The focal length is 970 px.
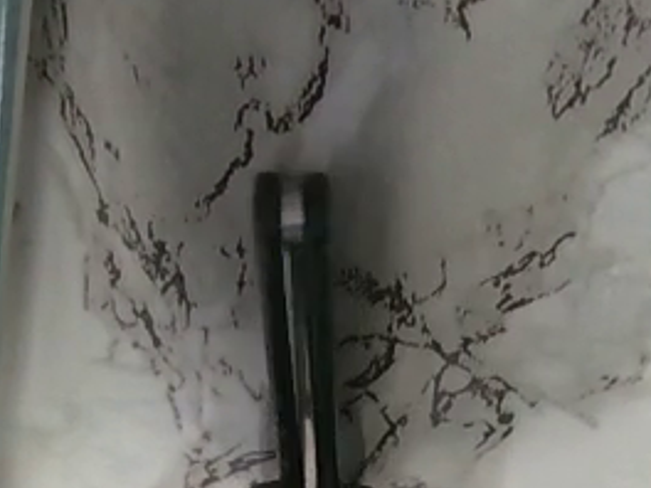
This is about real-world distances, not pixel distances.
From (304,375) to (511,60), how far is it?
5.2 centimetres

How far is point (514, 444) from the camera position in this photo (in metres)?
0.140

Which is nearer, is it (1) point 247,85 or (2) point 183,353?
(1) point 247,85

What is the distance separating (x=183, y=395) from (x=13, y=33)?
0.190 feet

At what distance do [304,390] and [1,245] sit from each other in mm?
44

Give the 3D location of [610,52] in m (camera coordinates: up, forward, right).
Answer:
(0.019, 0.100, 0.029)

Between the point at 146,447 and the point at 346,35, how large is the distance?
77 mm

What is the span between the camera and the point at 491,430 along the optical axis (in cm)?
13.8

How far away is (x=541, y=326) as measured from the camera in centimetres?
12.4

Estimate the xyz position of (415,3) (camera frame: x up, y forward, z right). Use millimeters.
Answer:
(23, 99, 9)

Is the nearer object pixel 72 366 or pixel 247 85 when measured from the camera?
pixel 247 85

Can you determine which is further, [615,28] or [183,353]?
[183,353]

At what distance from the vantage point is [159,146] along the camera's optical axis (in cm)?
11.4

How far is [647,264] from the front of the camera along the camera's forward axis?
116 mm

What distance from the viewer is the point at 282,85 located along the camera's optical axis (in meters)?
0.107

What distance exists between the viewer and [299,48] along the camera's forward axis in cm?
10.4

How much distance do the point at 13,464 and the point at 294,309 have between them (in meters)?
0.063

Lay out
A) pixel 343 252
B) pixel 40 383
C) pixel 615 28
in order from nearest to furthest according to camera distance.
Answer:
pixel 615 28, pixel 343 252, pixel 40 383

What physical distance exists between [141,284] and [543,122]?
0.182 ft

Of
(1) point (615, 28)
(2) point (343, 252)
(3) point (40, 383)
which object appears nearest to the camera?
(1) point (615, 28)

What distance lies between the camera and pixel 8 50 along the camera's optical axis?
106mm

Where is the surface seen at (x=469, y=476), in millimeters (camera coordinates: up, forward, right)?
(-36, 145, 22)

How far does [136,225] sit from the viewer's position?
0.399 ft
